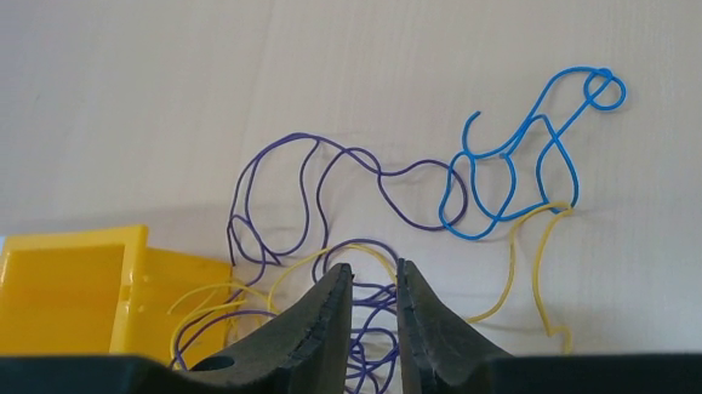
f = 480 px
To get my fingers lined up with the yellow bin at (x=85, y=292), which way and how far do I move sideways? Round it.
Left 8 in

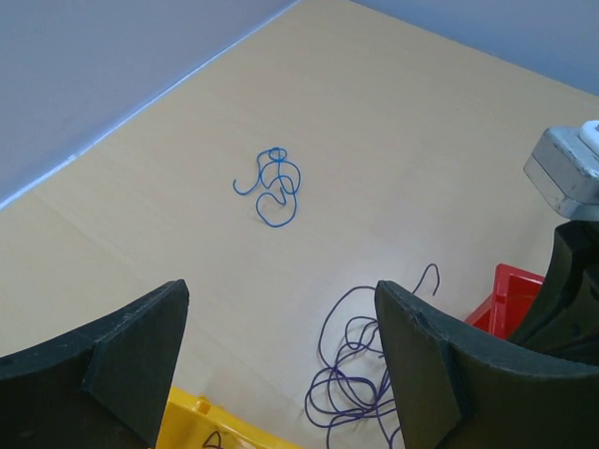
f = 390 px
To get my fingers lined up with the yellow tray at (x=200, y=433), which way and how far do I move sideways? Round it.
Left 3 in

